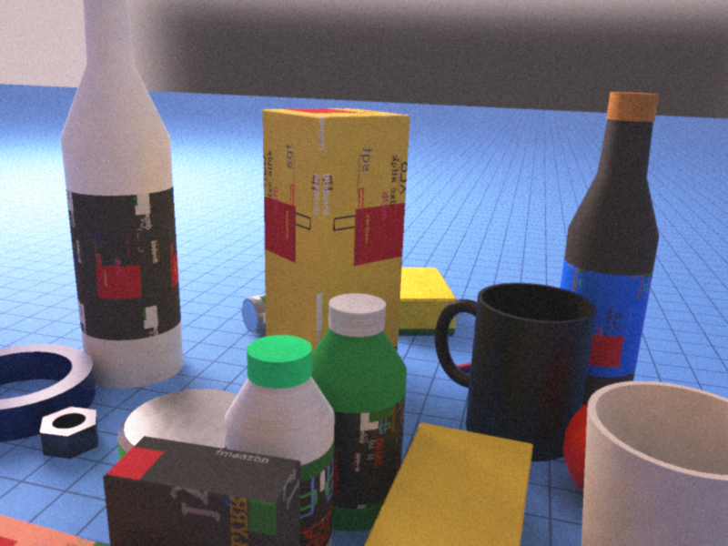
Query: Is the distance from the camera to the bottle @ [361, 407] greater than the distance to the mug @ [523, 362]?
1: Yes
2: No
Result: 2
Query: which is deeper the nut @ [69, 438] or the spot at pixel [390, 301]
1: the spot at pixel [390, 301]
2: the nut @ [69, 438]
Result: 1
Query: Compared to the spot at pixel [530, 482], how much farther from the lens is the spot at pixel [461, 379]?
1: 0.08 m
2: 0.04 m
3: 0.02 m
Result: 1
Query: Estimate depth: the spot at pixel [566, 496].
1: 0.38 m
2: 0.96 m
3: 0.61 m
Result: 1
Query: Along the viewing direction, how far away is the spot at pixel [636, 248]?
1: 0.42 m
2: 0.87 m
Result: 1
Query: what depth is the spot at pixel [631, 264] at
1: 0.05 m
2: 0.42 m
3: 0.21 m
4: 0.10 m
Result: 2
